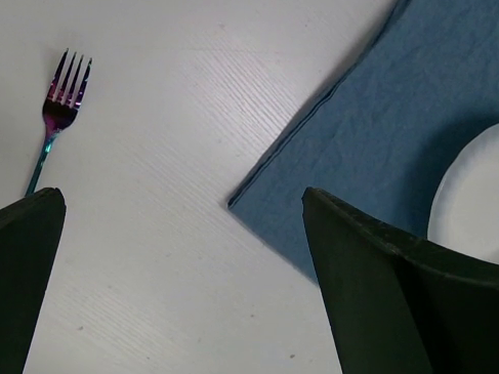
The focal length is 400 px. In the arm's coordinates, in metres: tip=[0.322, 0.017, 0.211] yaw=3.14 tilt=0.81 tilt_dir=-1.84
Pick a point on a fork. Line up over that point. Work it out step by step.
Fork: at (58, 110)
Going straight down, the gripper lands at: (127, 146)
Gap right in the image ≈ -0.054 m
Gap up in the image ≈ 0.031 m
Image right, in the arm's axes = (cos(yaw), sin(yaw)) = (cos(3.14), sin(3.14)) = (-1.000, 0.002)
Image up, in the arm's axes = (-sin(yaw), cos(yaw)) = (-0.002, -1.000)
Move = gap right · image right + gap up · image up = -0.054 · (-1.000, 0.002) + 0.031 · (-0.002, -1.000) = (0.054, -0.031) m
Goal = tip + move = (0.322, 0.017) + (0.054, -0.031) = (0.376, -0.014) m
Distance to move = √(0.054² + (-0.031)²) = 0.062 m
Already lined up (within 0.02 m)? 0.062 ≥ 0.02, so no
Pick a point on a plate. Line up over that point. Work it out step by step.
Plate: at (477, 200)
Going straight down, the gripper lands at: (127, 146)
Gap right in the image ≈ 0.375 m
Gap up in the image ≈ -0.069 m
Image right, in the arm's axes = (cos(yaw), sin(yaw)) = (cos(3.14), sin(3.14)) = (-1.000, 0.002)
Image up, in the arm's axes = (-sin(yaw), cos(yaw)) = (-0.002, -1.000)
Move = gap right · image right + gap up · image up = 0.375 · (-1.000, 0.002) + (-0.069) · (-0.002, -1.000) = (-0.375, 0.070) m
Goal = tip + move = (0.322, 0.017) + (-0.375, 0.070) = (-0.053, 0.087) m
Distance to move = √((-0.375)² + 0.070²) = 0.381 m
Already lined up (within 0.02 m)? 0.381 ≥ 0.02, so no
